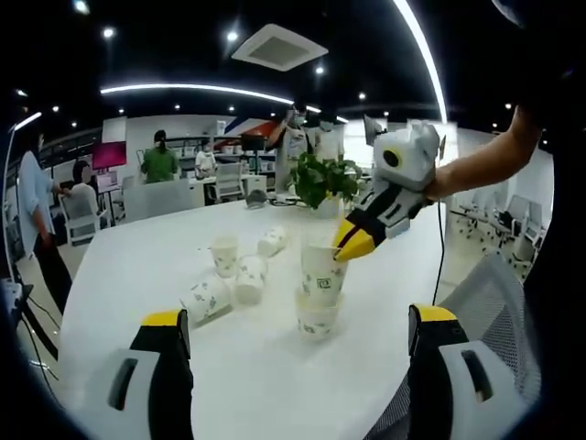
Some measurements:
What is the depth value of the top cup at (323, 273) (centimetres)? roughly 23.2 cm
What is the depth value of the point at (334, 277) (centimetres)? roughly 23.5 cm
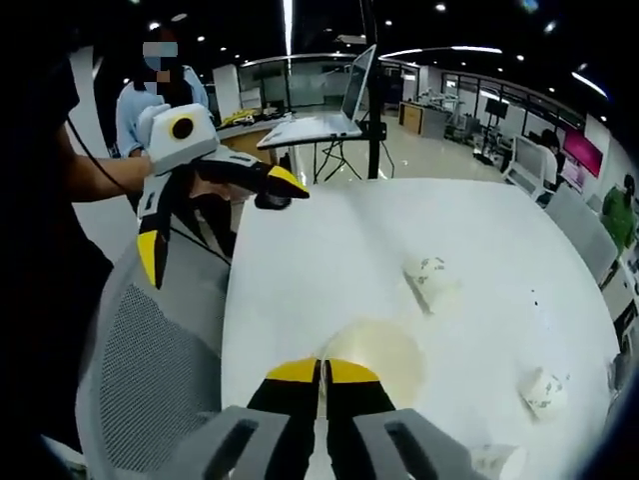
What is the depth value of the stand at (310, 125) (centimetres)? roughly 56.9 cm
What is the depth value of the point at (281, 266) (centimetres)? roughly 37.0 cm
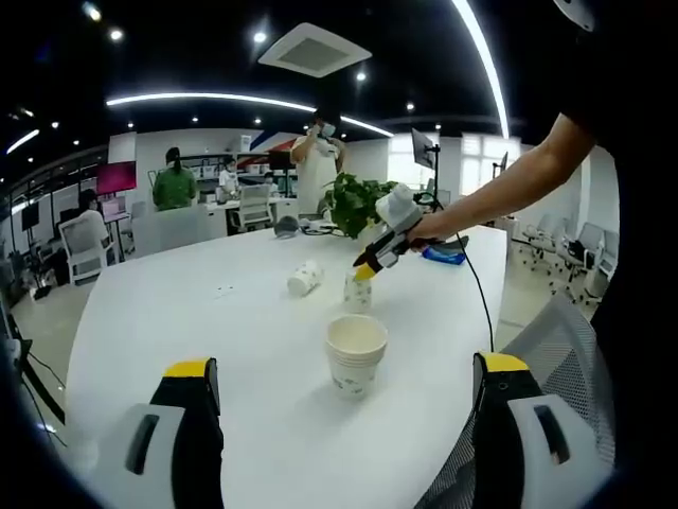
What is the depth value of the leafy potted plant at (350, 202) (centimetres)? roughly 80.9 cm
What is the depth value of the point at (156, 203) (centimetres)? roughly 170.5 cm
